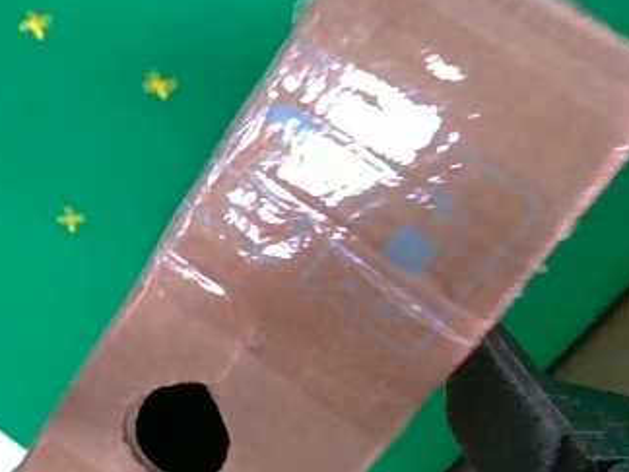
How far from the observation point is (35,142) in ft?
1.221

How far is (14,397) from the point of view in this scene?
0.410 metres

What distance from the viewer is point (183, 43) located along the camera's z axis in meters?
0.357

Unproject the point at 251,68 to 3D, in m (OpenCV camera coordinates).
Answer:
(-0.027, -0.069, 0.358)

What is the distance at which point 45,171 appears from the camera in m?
0.376

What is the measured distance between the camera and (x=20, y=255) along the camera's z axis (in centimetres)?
38.9

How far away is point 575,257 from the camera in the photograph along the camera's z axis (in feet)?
1.235

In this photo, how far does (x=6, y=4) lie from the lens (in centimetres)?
35.5

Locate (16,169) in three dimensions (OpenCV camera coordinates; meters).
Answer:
(-0.137, -0.031, 0.376)

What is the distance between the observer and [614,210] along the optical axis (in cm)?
37.0

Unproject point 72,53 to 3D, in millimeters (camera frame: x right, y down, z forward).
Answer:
(-104, -79, 360)

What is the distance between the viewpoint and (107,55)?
36.0 centimetres
